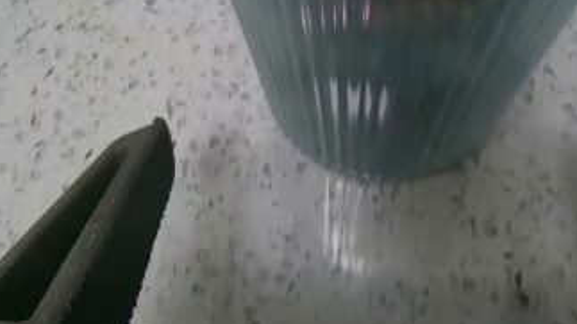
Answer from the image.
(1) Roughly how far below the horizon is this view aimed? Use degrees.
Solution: 65
